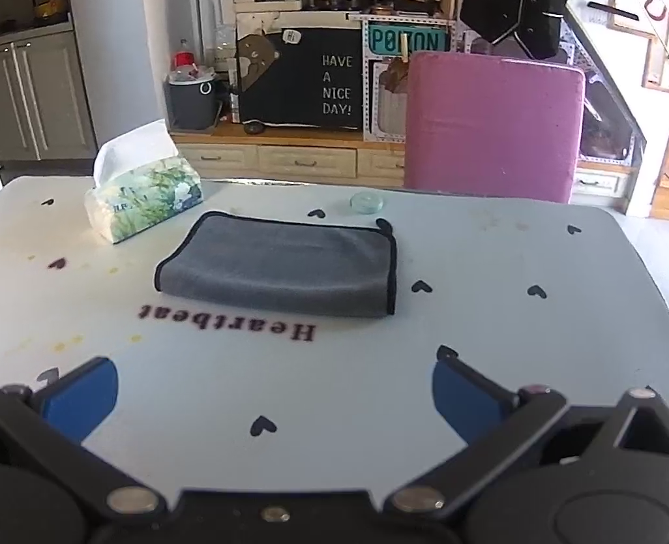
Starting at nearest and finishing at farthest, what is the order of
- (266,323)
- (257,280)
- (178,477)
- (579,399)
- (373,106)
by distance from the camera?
1. (178,477)
2. (579,399)
3. (266,323)
4. (257,280)
5. (373,106)

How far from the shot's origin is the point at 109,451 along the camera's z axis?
1.352 feet

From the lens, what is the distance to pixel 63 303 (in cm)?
57.9

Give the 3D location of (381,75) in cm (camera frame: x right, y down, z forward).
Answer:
(22.2, -86.2, 202.5)

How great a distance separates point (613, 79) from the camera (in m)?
1.855

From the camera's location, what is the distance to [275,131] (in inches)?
91.83

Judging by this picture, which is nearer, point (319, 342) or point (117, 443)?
point (117, 443)

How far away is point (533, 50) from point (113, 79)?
2.023m

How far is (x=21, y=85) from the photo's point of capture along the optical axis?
2.215m

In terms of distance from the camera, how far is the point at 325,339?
21.61 inches

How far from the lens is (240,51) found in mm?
2129

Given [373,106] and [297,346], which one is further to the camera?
[373,106]

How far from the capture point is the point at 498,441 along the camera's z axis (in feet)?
0.243

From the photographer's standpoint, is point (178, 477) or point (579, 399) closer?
point (178, 477)

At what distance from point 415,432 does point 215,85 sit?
229.6cm

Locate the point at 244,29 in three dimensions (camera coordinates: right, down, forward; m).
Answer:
(-0.404, -1.143, 2.060)

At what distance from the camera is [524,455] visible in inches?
2.84

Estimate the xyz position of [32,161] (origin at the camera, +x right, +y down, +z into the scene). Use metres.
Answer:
(-1.889, -0.683, 2.572)

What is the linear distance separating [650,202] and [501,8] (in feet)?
4.341

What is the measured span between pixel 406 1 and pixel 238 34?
83.6 cm

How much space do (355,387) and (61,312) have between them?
390 millimetres

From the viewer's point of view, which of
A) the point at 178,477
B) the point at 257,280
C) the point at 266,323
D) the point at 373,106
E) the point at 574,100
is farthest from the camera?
the point at 373,106

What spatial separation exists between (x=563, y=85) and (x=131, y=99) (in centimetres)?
205.9
